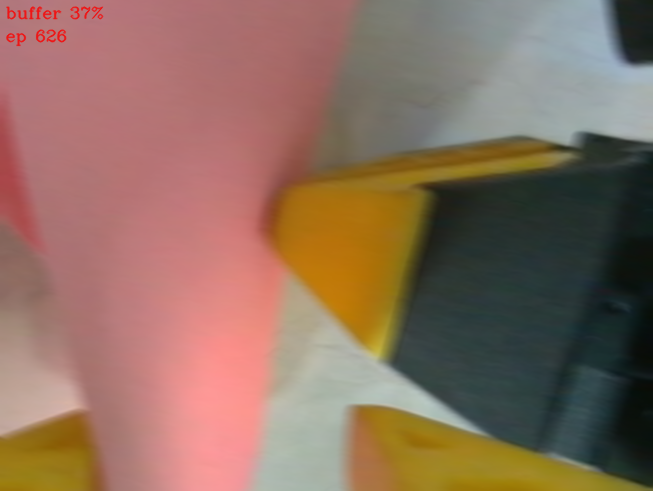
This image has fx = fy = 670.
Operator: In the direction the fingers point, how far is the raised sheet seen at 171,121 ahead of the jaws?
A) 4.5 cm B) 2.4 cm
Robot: A
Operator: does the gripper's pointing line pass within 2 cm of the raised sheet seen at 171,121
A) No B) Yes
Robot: A
